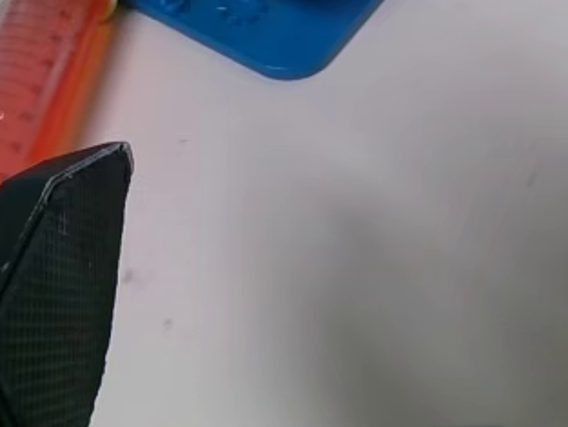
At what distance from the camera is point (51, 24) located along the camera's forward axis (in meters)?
0.205

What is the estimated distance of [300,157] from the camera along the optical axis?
203mm

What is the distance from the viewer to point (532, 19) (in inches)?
8.85

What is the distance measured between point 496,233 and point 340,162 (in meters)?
0.047

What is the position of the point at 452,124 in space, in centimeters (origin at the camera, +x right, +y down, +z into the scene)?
(4.9, -2.6, 20.6)

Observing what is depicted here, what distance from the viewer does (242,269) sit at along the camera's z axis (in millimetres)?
186

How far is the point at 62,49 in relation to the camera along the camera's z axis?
0.205m

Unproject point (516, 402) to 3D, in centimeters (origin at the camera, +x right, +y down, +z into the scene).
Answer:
(5.3, 4.3, 16.4)

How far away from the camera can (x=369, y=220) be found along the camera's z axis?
0.628ft

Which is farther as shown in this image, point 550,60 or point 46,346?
point 550,60

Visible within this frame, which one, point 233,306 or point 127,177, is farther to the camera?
point 233,306

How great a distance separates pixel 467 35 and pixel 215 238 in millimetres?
105

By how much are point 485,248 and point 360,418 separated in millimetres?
54

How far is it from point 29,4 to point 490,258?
0.487 ft

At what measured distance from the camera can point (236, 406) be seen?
16.9cm

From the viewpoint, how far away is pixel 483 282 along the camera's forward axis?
0.180m

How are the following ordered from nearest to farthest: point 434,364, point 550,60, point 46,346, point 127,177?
1. point 46,346
2. point 127,177
3. point 434,364
4. point 550,60

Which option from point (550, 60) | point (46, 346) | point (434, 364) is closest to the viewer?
point (46, 346)

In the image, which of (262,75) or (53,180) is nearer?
(53,180)

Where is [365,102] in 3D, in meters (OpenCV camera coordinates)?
(0.025, -0.033, 0.212)

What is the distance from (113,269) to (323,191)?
0.109 m

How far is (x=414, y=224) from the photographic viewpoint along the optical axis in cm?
19.0

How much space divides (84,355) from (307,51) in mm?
151
